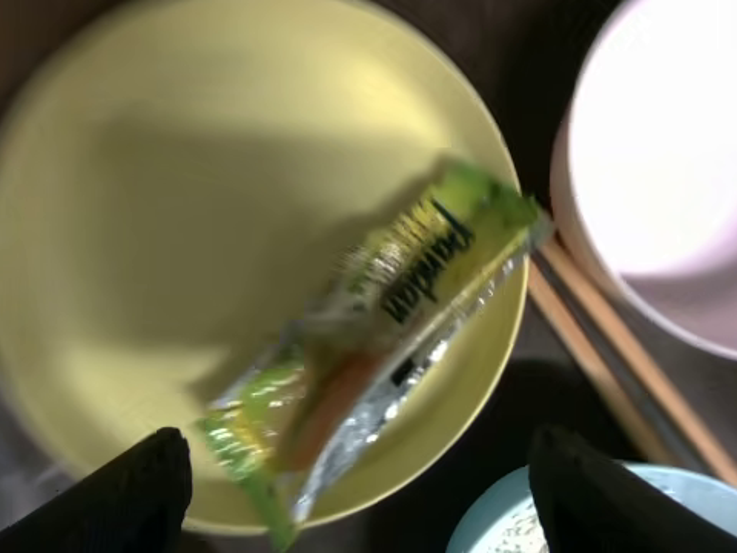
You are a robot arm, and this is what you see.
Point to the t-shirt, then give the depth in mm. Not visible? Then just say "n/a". n/a
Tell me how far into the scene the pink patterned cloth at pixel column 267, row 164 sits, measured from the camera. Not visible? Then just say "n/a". n/a
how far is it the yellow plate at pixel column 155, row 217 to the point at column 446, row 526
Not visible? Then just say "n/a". about 157 mm
